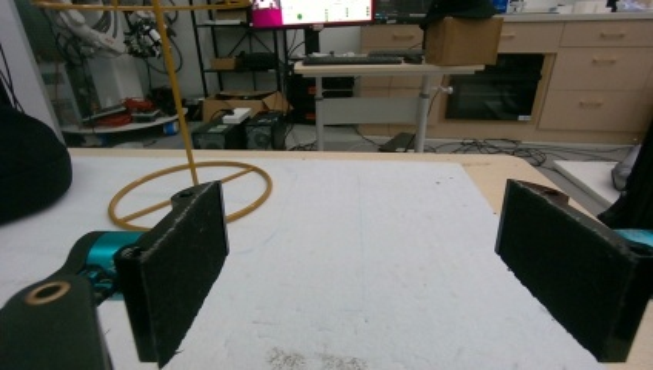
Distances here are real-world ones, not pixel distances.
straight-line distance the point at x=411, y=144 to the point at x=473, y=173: 192.8 centimeters
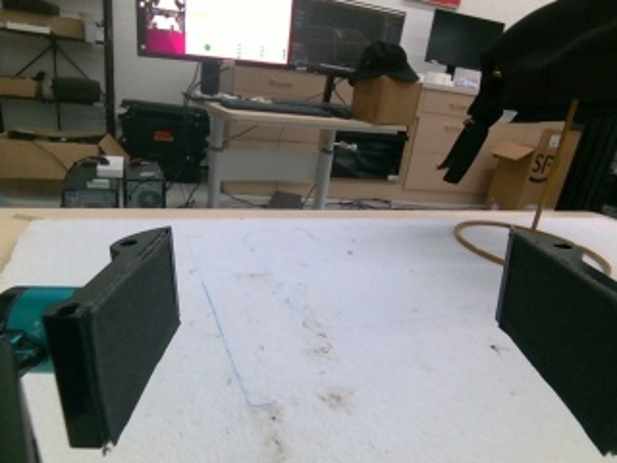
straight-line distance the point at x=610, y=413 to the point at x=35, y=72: 332.6 centimeters
